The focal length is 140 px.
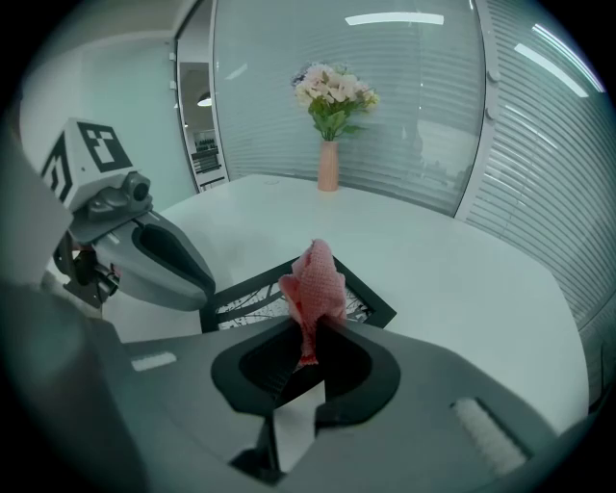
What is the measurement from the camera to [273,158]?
511mm

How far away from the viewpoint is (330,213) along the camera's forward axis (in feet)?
0.899

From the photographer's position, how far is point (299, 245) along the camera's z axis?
204 millimetres

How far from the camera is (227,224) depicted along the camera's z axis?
25.4 centimetres

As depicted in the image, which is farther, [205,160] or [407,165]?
[205,160]

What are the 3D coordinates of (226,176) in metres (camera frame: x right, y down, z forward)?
(-0.495, -0.406, 0.754)

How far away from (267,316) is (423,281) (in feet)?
0.582

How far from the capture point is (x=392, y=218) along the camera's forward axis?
25.8 centimetres

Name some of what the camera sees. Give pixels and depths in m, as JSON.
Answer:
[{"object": "crumpled pink cloth", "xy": [315, 282], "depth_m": 0.102}]

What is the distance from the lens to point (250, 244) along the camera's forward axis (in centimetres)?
20.8

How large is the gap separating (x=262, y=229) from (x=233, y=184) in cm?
37.6

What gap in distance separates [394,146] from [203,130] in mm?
5257

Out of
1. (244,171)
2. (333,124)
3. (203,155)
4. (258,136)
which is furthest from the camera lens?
(203,155)

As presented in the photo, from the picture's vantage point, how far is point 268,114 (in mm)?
407

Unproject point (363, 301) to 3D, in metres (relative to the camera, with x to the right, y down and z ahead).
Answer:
(0.051, 0.054, 0.127)

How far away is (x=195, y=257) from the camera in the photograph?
0.127 metres

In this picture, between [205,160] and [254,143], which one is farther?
[205,160]

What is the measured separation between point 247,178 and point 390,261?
57.5 centimetres
